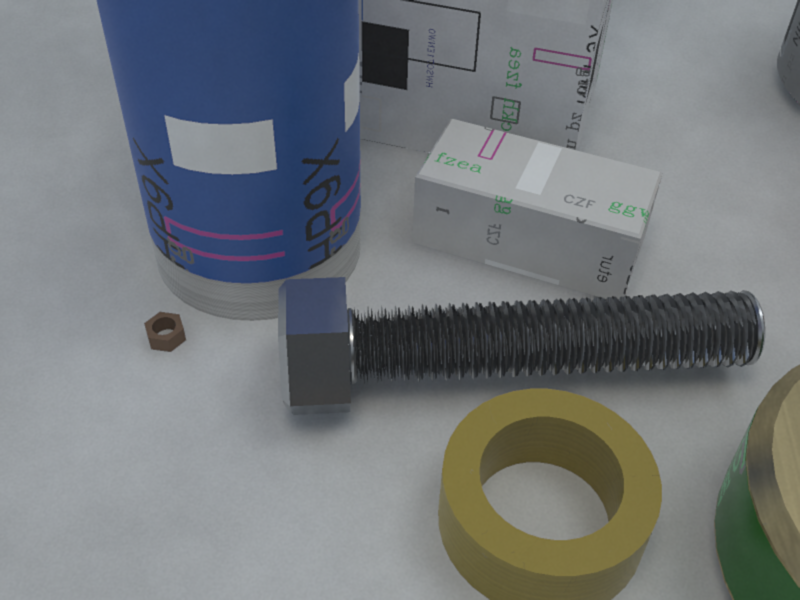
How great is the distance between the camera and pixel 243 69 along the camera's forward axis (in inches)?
8.29

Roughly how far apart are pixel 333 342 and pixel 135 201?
0.109 meters

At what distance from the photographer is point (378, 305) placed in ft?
0.900

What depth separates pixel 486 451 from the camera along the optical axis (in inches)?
8.75

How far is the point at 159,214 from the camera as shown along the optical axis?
0.826ft

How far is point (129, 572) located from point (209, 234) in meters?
0.084

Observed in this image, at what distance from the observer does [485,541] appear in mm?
203

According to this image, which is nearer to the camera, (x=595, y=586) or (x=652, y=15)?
(x=595, y=586)

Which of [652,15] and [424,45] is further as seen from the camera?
[652,15]

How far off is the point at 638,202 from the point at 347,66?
0.296 feet

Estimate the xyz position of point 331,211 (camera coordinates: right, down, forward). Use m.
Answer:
(-0.018, -0.023, 0.254)

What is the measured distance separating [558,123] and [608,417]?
0.109 meters

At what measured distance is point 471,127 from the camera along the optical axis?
28.8cm

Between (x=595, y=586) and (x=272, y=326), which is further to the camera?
(x=272, y=326)

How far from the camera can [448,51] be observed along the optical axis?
291mm

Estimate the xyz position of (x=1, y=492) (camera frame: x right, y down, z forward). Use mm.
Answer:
(-95, 46, 230)

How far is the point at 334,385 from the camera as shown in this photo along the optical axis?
0.753ft
